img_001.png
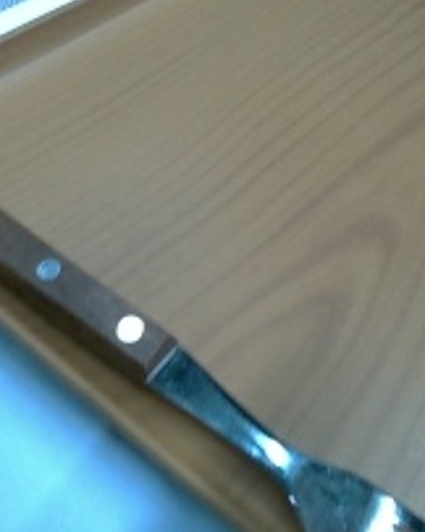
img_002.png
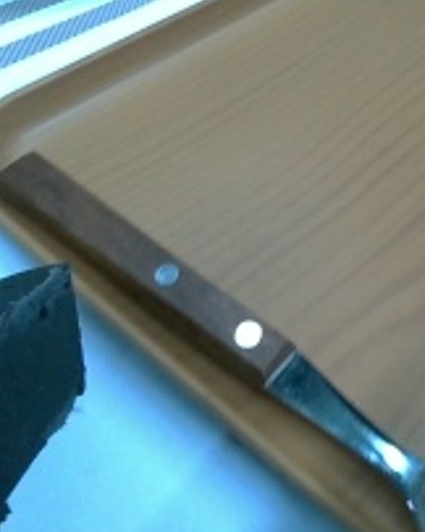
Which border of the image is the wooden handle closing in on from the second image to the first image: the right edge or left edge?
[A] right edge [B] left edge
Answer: B
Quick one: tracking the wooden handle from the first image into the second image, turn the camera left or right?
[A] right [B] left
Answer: A
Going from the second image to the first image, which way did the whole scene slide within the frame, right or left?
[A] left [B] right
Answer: A
